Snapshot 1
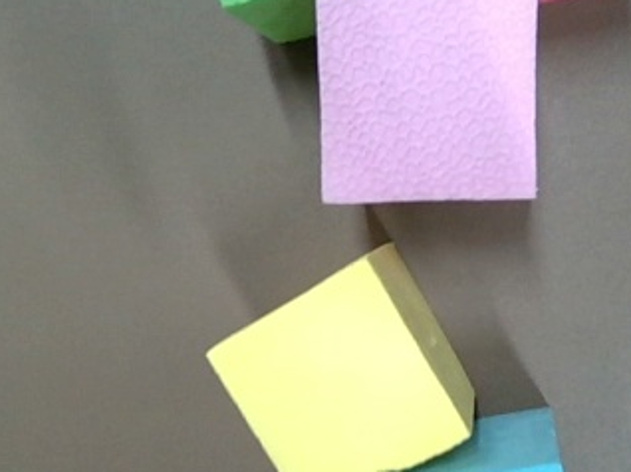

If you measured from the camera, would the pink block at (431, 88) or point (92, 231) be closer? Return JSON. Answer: {"result": "pink block at (431, 88)"}
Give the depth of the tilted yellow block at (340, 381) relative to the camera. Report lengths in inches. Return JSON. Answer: {"result_in": 8.9}
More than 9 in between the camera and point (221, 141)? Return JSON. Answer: {"result": true}
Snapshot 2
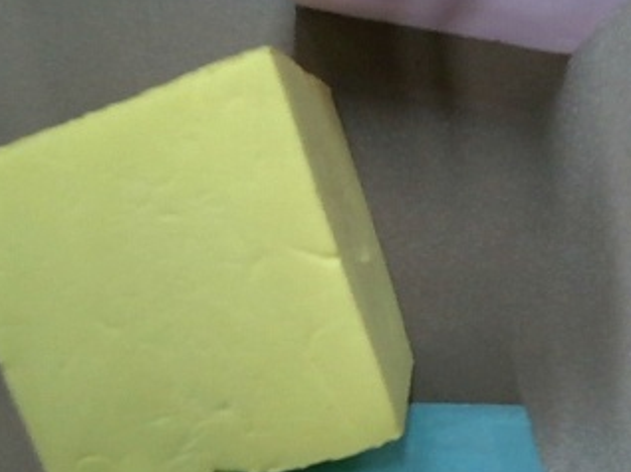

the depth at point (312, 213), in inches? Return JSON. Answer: {"result_in": 4.5}
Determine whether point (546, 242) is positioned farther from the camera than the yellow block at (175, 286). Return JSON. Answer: {"result": true}
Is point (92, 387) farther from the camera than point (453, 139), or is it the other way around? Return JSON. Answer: {"result": "point (453, 139)"}
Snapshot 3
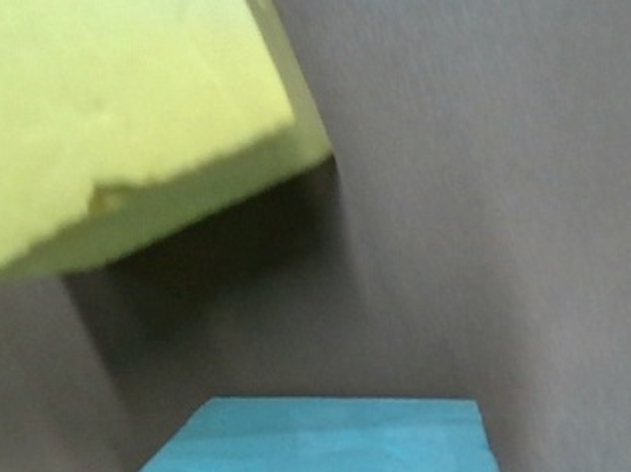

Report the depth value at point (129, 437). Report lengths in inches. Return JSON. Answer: {"result_in": 7.0}
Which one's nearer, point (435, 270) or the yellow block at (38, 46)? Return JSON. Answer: {"result": "yellow block at (38, 46)"}
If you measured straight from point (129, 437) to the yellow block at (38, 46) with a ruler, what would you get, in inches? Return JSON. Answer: {"result_in": 3.8}
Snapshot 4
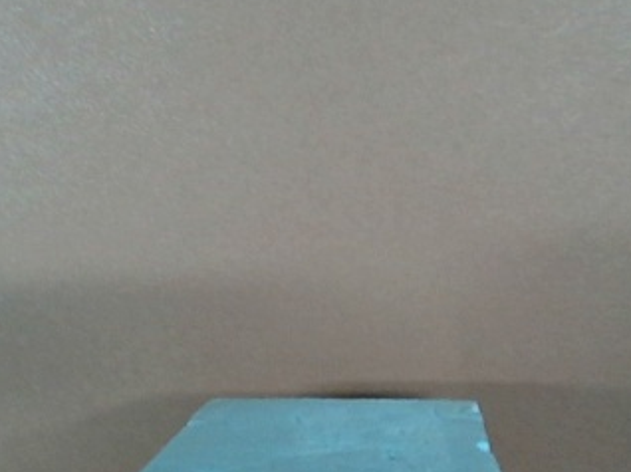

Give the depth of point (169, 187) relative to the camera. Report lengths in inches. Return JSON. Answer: {"result_in": 7.8}
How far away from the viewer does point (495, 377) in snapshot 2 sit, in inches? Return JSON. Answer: {"result_in": 6.8}
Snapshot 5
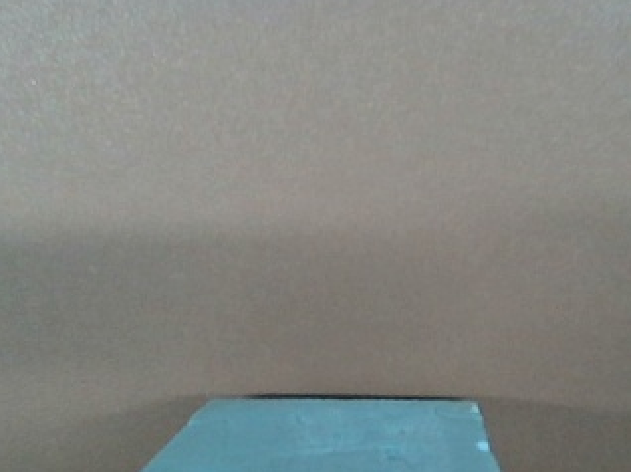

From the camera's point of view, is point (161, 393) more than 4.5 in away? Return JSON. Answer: {"result": true}
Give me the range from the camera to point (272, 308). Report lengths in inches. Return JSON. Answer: {"result_in": 6.8}
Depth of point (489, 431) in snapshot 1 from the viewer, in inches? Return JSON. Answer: {"result_in": 10.2}
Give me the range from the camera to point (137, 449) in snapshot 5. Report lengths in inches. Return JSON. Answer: {"result_in": 7.2}
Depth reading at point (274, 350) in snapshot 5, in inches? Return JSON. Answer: {"result_in": 6.9}
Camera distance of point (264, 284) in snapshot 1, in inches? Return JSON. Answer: {"result_in": 11.5}
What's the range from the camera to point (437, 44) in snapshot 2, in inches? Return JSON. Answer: {"result_in": 6.7}
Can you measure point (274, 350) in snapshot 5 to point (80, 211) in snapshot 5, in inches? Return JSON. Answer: {"result_in": 2.1}
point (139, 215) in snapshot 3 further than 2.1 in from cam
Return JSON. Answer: {"result": true}
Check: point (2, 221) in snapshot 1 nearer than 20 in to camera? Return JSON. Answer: {"result": true}
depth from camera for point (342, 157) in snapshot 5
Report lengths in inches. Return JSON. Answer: {"result_in": 6.5}
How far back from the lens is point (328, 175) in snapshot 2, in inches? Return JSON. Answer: {"result_in": 5.1}
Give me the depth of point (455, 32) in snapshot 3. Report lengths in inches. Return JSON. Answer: {"result_in": 6.5}
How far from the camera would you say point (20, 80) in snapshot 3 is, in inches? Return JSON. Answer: {"result_in": 4.5}
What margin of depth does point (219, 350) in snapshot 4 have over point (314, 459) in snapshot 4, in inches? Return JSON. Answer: {"result_in": 2.9}
